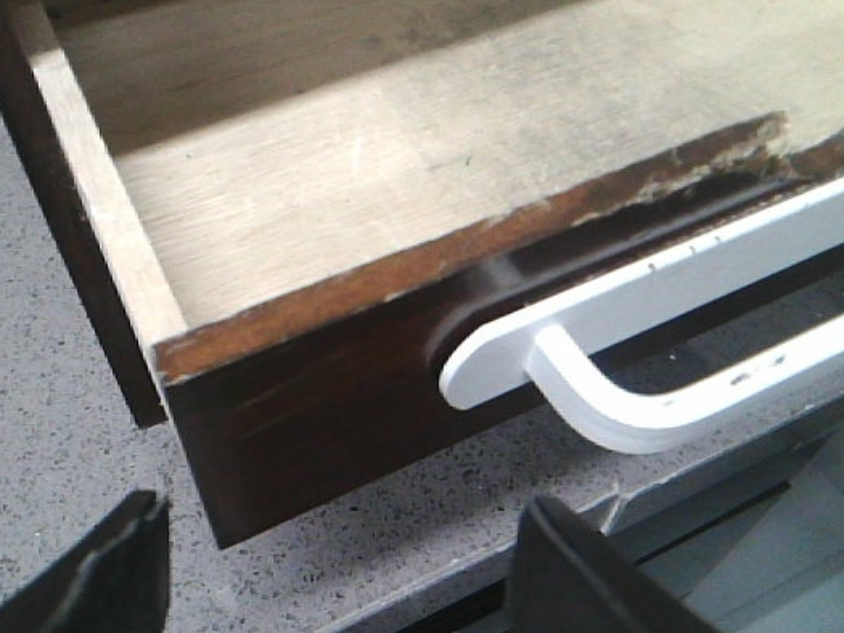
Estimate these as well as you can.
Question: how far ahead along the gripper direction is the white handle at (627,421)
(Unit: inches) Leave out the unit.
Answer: 1.6

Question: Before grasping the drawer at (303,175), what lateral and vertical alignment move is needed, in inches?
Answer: left by 0.5 / up by 1.0

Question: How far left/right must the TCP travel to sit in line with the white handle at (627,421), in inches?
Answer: right by 2.2

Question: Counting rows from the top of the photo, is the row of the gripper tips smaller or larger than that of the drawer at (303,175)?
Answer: larger

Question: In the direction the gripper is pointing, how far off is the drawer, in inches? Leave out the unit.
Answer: 6.8

